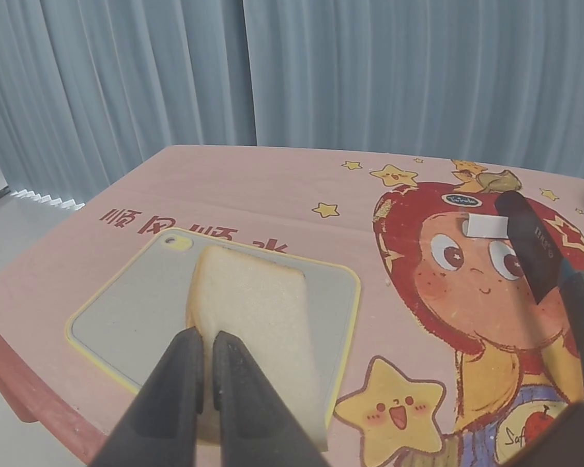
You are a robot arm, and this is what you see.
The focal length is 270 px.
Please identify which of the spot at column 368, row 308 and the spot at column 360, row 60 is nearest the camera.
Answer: the spot at column 368, row 308
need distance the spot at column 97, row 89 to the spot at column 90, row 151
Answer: ~18.0 in
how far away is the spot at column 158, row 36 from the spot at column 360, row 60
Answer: ~32.9 in
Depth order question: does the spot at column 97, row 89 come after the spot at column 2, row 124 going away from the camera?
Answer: nope
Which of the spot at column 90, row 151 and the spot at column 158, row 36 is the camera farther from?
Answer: the spot at column 90, row 151
